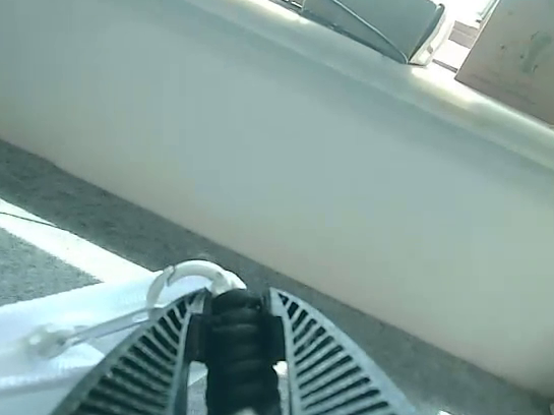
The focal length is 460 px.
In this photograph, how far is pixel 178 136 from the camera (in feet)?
1.631

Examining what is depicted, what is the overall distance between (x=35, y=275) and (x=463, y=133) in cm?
40.6

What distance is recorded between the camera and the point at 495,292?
0.505 m

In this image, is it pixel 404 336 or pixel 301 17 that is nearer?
pixel 301 17

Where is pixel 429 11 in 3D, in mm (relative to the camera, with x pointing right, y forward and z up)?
(139, 422, 178)

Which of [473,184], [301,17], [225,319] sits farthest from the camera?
[473,184]

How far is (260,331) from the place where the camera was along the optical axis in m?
0.118

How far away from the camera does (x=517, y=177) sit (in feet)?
1.462

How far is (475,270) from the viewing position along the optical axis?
0.499m

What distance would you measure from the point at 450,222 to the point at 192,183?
0.282m

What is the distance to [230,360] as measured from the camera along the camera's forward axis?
111mm

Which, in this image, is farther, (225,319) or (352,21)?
(352,21)

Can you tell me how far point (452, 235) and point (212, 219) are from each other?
26.5cm

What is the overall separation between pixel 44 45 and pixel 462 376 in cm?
56.2

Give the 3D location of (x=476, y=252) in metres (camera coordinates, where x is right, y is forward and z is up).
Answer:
(0.212, 0.490, -0.048)

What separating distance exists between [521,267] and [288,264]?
0.821 ft

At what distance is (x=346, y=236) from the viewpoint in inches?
20.17

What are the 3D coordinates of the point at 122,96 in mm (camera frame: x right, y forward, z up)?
(-165, 489, 119)

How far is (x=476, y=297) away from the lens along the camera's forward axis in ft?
1.681

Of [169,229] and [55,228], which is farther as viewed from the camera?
[169,229]

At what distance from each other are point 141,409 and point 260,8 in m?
0.393

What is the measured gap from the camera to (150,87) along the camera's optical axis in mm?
479

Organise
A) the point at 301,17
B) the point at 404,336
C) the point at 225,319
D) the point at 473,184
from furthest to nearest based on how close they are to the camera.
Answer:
the point at 404,336
the point at 473,184
the point at 301,17
the point at 225,319
